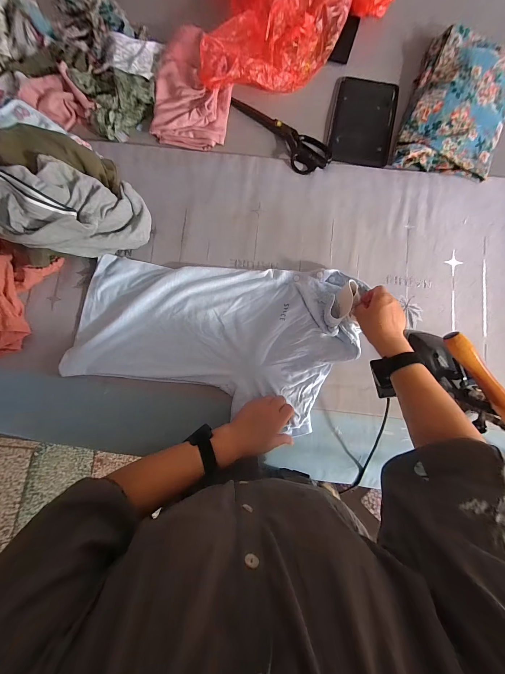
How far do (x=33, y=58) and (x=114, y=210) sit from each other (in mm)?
524

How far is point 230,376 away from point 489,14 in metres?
1.101

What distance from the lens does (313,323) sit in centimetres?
53.3

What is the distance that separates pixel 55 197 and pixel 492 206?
0.909m

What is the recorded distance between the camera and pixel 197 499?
29.1 centimetres

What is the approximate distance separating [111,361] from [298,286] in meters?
0.432

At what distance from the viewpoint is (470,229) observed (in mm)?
569

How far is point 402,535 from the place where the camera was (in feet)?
0.992

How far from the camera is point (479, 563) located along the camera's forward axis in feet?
0.721

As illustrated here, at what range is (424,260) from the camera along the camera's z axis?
569mm

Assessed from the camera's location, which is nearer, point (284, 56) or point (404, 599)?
point (404, 599)

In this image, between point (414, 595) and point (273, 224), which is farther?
point (273, 224)

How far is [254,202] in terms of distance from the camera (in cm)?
58.4

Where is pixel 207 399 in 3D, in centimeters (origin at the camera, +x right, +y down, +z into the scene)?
(-9.4, 13.1, 53.5)

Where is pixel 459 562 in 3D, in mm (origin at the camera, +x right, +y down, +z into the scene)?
(182, 199, 225)

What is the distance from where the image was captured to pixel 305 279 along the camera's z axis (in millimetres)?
535

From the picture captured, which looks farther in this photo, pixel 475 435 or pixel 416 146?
pixel 416 146

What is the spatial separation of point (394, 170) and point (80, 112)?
77.6 centimetres

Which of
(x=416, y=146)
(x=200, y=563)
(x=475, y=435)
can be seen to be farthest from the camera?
(x=416, y=146)

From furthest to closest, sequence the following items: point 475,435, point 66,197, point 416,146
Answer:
point 416,146 → point 66,197 → point 475,435

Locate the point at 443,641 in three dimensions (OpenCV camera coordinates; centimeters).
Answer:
(14.0, 22.4, 18.8)

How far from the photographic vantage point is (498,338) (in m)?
0.547

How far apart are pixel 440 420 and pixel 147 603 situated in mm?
378
